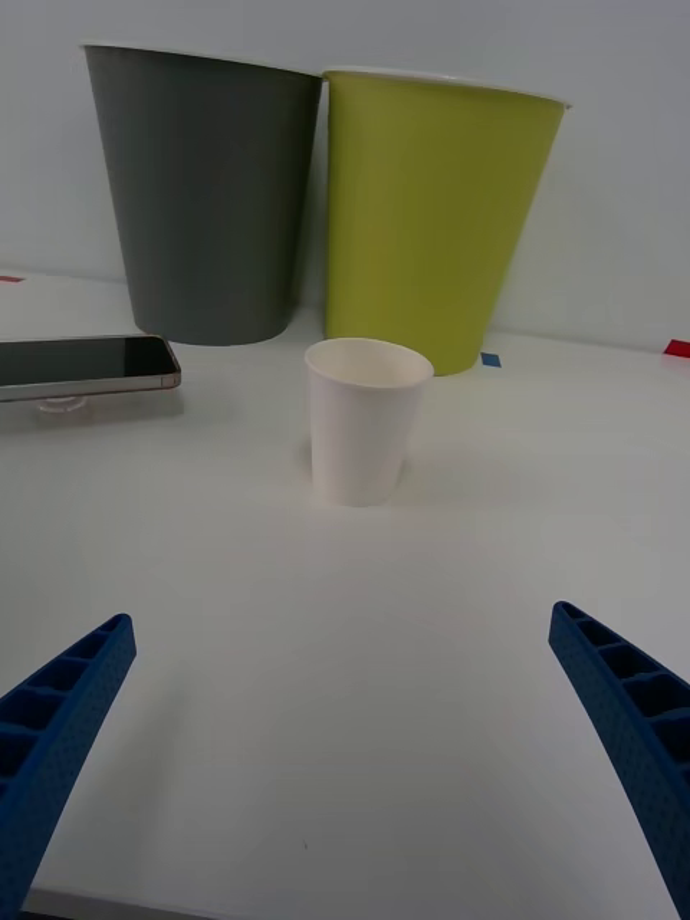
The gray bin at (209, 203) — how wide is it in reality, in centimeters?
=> 16.9 centimeters.
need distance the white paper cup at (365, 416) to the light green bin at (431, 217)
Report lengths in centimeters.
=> 23.1 centimeters.
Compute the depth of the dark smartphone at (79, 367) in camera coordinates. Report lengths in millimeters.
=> 372 millimeters.
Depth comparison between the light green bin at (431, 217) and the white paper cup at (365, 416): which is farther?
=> The light green bin.
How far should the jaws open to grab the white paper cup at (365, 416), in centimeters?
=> 5.9 centimeters.
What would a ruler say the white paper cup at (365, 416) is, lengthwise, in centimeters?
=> 10.0 centimeters.
